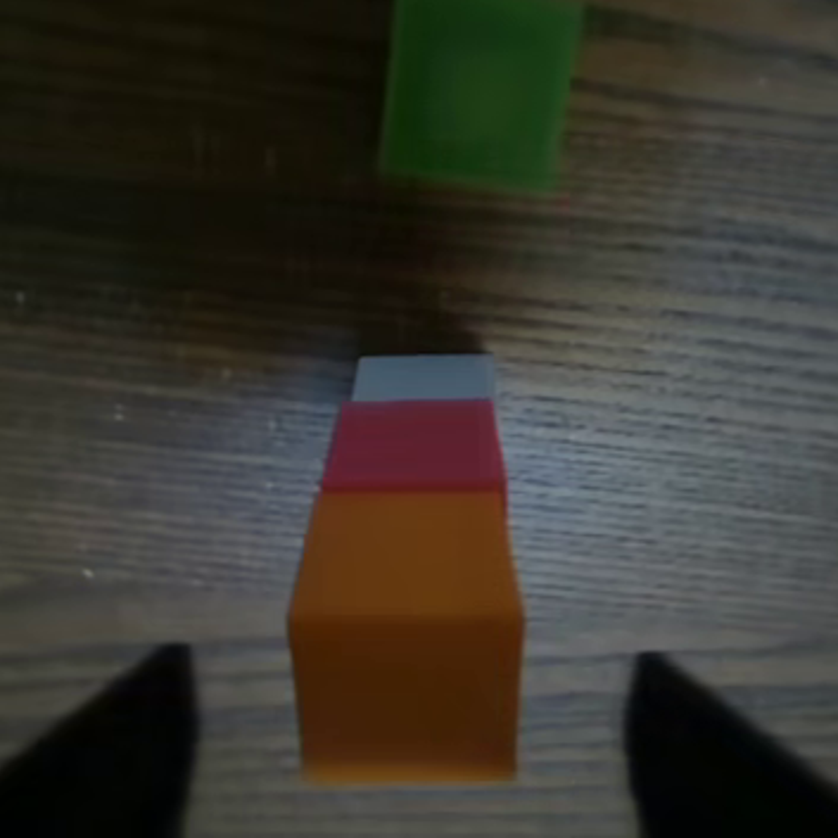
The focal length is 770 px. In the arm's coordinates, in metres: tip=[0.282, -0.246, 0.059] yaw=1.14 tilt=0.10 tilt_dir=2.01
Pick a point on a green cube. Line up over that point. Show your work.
Green cube: at (483, 41)
Where the gripper would land: (402, 697)
Gap right in the image ≈ 0.012 m
Gap up in the image ≈ 0.076 m
Image right, in the arm's axes = (cos(yaw), sin(yaw)) = (cos(1.14), sin(1.14)) = (0.418, 0.909)
Image up, in the arm's axes = (-sin(yaw), cos(yaw)) = (-0.909, 0.418)
Move = gap right * image right + gap up * image up = 0.012 * (0.418, 0.909) + 0.076 * (-0.909, 0.418) = (-0.064, 0.043) m
Target = tip + move = (0.282, -0.246) + (-0.064, 0.043) = (0.218, -0.203) m
Length of the move = sqrt((-0.064)^2 + 0.043^2) = 0.077 m
Lined up to begin with (within 0.02 m)? 0.077 >= 0.02, so no
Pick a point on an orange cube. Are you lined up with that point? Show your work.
Orange cube: at (404, 601)
Where the gripper would land: (402, 697)
Gap right in the image ≈ 0.000 m
Gap up in the image ≈ 0.017 m
Image right, in the arm's axes = (cos(yaw), sin(yaw)) = (cos(1.14), sin(1.14)) = (0.418, 0.909)
Image up, in the arm's axes = (-sin(yaw), cos(yaw)) = (-0.909, 0.418)
Move = gap right * image right + gap up * image up = 0.000 * (0.418, 0.909) + 0.017 * (-0.909, 0.418) = (-0.015, 0.007) m
Target = tip + move = (0.282, -0.246) + (-0.015, 0.007) = (0.267, -0.239) m
Length of the move = sqrt((-0.015)^2 + 0.007^2) = 0.017 m
Lined up (within 0.02 m)? 0.017 < 0.02, so yes
